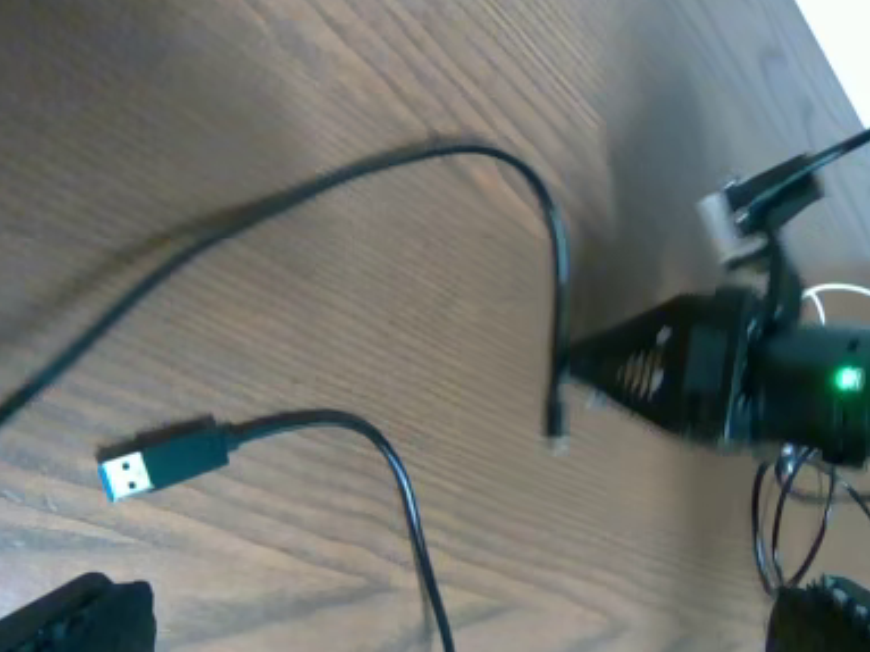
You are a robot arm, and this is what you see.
Can you estimate how long the USB plug is in meters? Return JSON.
Answer:
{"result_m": 0.042}
The USB plug — how wide is it in reality in meters? Return JSON.
Answer:
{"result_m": 0.018}
